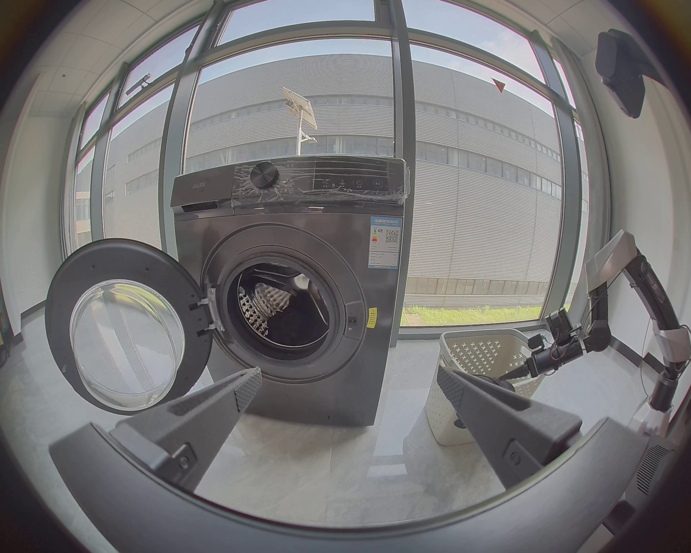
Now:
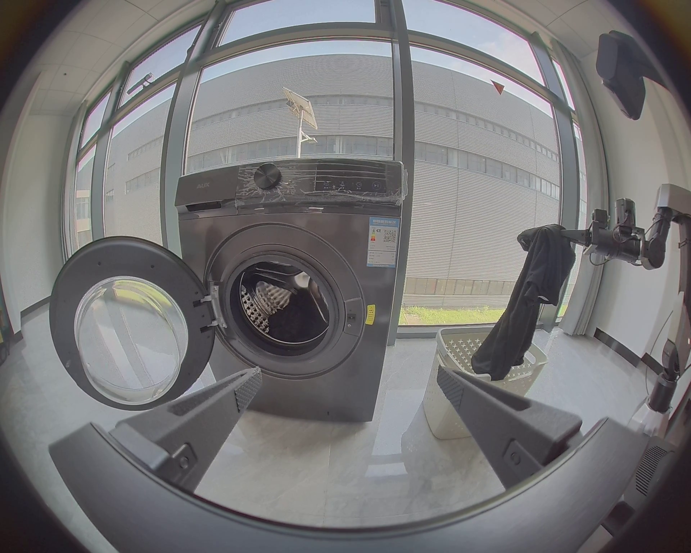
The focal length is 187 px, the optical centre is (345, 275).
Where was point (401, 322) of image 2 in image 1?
[402, 323]
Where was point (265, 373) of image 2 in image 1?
[264, 376]
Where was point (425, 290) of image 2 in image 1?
[426, 290]
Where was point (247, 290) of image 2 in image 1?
[246, 291]
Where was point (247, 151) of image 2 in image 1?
[246, 151]
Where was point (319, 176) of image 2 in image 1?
[318, 175]
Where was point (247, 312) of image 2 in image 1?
[246, 315]
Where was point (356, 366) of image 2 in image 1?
[358, 370]
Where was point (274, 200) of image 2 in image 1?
[271, 199]
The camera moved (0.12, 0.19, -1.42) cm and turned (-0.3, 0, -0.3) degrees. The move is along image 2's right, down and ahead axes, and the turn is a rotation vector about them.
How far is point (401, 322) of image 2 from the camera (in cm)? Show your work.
Same point in image 1: (402, 323)
Lens distortion: small
Without the rotation = (402, 323) rotated by (0.3, 0, 0.3) degrees = (402, 322)
Disparity in x = 402 - 401 = 1 px, too small to triangulate
Estimated depth ≈ 114.2 cm
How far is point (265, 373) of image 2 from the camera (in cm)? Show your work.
Same point in image 1: (264, 376)
Lens distortion: too large to triangulate
Estimated depth ≈ 52.5 cm
